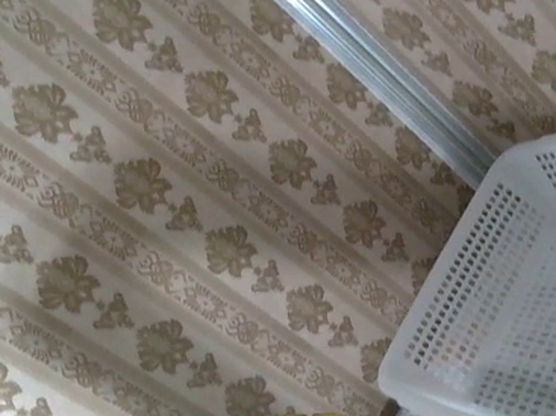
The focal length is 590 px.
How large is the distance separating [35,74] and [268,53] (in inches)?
11.11

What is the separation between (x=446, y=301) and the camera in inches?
26.87

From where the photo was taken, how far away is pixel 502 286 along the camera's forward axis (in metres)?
0.711

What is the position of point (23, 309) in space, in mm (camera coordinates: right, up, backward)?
(-279, -112, -658)

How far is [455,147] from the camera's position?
2.796 ft

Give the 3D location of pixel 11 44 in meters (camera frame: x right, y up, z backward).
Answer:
(-0.291, 0.179, -0.660)

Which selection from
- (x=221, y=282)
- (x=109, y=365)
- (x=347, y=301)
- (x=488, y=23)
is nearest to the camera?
(x=488, y=23)

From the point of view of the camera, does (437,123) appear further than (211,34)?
Yes

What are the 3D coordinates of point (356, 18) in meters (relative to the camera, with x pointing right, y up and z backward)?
(0.104, 0.248, -0.778)

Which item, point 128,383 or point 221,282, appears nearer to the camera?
point 128,383

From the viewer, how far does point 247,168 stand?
758 mm

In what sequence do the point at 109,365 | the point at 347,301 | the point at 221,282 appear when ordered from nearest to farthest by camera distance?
the point at 109,365 → the point at 221,282 → the point at 347,301

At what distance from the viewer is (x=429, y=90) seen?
81.9 cm

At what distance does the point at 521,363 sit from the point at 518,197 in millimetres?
212

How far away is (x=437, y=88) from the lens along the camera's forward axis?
2.648 ft

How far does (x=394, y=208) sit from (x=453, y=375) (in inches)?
10.11

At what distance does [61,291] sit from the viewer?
26.46 inches

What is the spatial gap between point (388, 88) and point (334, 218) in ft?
0.641

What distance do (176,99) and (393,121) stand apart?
0.309m

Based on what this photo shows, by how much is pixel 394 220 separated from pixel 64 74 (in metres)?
0.468

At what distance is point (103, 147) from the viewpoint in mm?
694

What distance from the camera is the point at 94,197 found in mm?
689

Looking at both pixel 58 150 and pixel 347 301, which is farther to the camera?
pixel 347 301
